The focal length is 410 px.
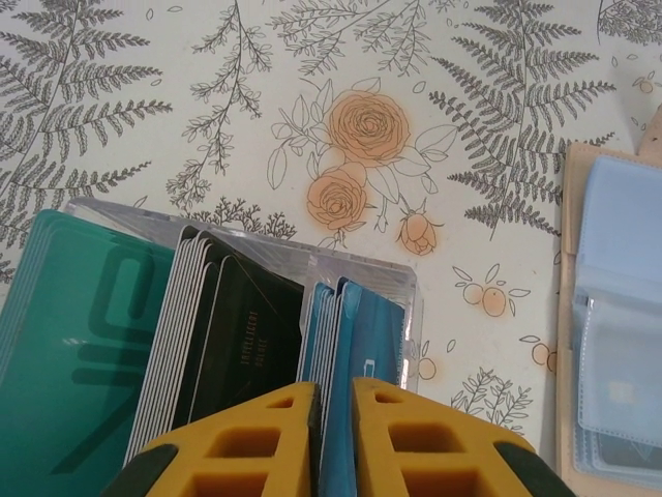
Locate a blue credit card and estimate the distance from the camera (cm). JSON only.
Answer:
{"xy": [363, 351], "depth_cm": 12.9}

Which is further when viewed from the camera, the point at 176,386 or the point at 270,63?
the point at 270,63

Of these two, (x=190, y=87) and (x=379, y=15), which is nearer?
(x=190, y=87)

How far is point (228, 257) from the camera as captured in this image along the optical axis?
0.108m

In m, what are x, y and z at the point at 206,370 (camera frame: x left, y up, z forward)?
(0.030, -0.030, 0.101)

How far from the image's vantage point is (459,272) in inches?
7.13

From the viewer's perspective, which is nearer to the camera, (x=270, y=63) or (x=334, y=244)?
(x=334, y=244)

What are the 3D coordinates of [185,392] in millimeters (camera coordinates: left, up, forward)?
(33, -34, 95)

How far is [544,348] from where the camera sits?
0.177 meters

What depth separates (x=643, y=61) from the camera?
0.740 ft

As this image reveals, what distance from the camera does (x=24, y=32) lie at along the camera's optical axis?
0.187m

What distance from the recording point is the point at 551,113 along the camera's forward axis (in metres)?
0.209

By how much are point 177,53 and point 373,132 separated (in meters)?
0.101

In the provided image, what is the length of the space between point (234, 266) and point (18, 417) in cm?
5.9

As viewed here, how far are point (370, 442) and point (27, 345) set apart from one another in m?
0.082

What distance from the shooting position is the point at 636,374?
0.168m

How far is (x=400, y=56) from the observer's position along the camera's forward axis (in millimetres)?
208

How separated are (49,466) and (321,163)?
5.66 inches
